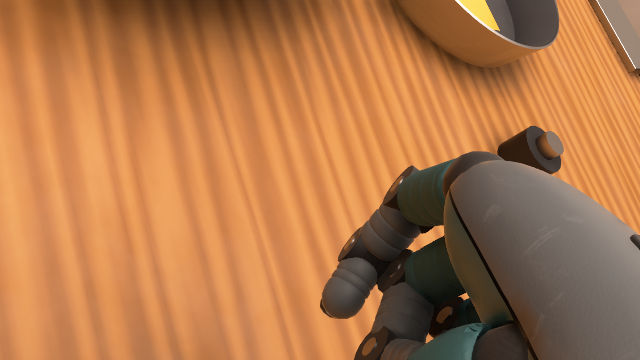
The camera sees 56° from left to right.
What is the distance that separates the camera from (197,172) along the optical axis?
297 millimetres

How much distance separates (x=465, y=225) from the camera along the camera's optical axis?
119mm

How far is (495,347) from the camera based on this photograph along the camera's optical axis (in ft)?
0.311

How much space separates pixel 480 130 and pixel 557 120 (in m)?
0.128

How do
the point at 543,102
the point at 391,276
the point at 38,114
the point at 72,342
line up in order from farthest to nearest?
1. the point at 543,102
2. the point at 38,114
3. the point at 72,342
4. the point at 391,276

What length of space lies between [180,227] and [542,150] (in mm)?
289

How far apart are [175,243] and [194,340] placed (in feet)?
0.146

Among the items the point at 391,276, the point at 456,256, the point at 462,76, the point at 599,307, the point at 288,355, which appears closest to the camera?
the point at 599,307

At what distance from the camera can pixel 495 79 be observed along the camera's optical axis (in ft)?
1.696

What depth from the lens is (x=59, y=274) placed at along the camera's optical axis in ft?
0.780

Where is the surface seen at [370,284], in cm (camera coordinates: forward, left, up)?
(18.9, -1.6, -3.3)

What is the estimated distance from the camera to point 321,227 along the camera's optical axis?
32.8cm

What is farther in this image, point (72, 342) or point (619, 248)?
point (72, 342)

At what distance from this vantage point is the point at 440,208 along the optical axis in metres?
0.151

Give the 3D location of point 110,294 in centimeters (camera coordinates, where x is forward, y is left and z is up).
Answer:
(24.6, 8.6, -4.7)

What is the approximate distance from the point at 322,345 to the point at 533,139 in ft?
0.821

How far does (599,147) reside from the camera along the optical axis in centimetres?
57.9

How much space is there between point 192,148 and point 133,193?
0.139 feet

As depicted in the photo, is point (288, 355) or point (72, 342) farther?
point (288, 355)

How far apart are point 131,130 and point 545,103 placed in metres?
0.404

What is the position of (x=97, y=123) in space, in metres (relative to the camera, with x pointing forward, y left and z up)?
(0.276, 0.103, 0.026)

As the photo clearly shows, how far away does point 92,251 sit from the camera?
9.81 inches

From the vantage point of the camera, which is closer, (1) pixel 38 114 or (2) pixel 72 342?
(2) pixel 72 342
